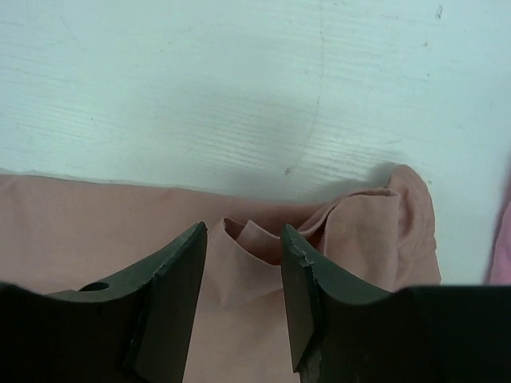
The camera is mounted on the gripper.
Query: Find the left/right offset of the cloth at (x=69, y=233) relative to the tips of the gripper.
Result: Left 127 mm.
Query: How far in front of the tool tip does the cloth at (x=69, y=233) sit along the tool axis, ignoring sideways offset?
Result: 37 mm.
